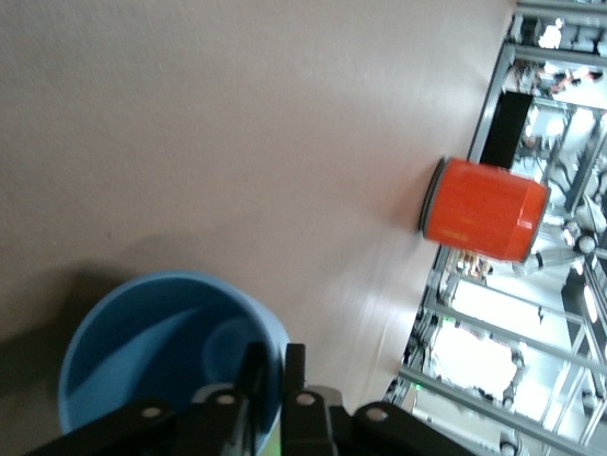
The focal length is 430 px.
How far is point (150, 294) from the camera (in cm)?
16.8
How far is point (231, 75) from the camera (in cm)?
19.9
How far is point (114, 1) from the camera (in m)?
0.13
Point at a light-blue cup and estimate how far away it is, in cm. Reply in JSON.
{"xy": [170, 334], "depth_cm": 19.6}
